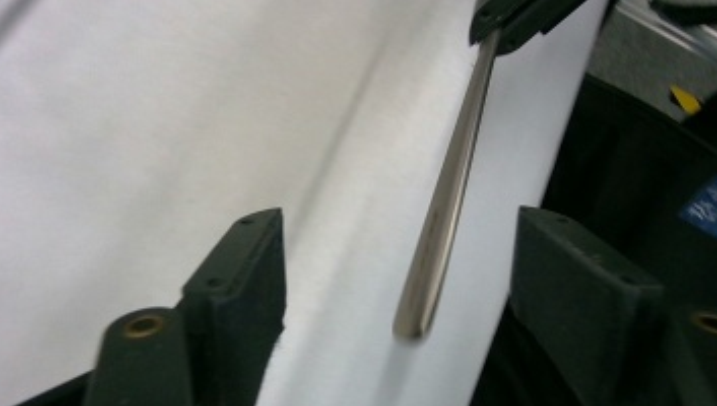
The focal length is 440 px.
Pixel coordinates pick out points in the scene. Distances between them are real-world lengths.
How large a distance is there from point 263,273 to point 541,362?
0.215m

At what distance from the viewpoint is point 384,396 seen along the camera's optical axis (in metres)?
0.181

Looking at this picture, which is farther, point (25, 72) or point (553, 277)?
point (25, 72)

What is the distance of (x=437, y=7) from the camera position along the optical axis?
22.9 cm

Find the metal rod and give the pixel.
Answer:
[443, 210]

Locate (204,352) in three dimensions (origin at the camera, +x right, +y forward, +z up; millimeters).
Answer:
(-25, 70, -24)

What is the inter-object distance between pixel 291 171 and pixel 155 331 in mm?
133

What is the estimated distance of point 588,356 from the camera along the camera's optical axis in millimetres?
76

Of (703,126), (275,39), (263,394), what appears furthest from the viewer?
(703,126)

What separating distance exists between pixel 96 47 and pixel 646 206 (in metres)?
0.307

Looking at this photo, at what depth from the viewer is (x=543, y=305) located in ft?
0.298

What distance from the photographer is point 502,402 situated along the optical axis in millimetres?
231

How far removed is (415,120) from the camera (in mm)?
212

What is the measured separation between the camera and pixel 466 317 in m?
0.195

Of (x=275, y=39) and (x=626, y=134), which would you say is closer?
(x=275, y=39)

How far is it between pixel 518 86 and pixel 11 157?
230 mm

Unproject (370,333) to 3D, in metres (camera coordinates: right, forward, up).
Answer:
(0.005, 0.186, -0.056)

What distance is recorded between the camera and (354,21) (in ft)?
0.714
